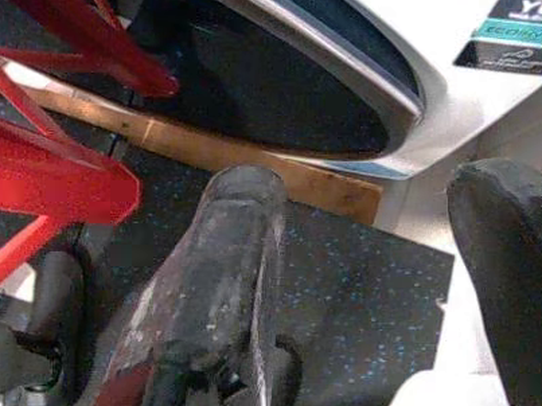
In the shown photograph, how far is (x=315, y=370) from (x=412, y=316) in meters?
0.14

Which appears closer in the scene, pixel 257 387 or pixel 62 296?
pixel 257 387

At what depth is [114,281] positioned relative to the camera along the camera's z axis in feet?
2.34

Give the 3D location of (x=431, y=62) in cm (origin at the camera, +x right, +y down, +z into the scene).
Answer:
(8.4, -7.3, 27.8)

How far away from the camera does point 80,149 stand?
2.092 ft

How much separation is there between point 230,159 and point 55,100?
302 mm

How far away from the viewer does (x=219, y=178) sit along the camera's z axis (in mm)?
91

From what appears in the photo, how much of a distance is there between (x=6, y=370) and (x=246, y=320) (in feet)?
1.73

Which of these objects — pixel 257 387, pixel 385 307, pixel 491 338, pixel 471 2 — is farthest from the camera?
pixel 385 307

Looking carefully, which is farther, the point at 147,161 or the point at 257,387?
the point at 147,161

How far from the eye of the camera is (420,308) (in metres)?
0.67

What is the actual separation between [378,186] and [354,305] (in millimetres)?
170

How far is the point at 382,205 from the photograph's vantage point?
754 millimetres

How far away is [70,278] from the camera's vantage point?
0.70m

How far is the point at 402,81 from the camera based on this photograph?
10.07 inches

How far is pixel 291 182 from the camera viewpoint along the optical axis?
0.75m

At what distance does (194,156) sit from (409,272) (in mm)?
327

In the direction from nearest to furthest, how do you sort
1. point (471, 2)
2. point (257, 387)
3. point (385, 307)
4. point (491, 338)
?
point (257, 387) < point (491, 338) < point (471, 2) < point (385, 307)

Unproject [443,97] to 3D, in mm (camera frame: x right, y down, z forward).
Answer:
(104, -63, 322)

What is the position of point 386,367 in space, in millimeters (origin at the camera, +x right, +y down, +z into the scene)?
(140, 199, 665)

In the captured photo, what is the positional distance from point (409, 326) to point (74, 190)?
1.382 ft

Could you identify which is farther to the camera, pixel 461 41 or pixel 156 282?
pixel 461 41

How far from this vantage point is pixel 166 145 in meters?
0.78
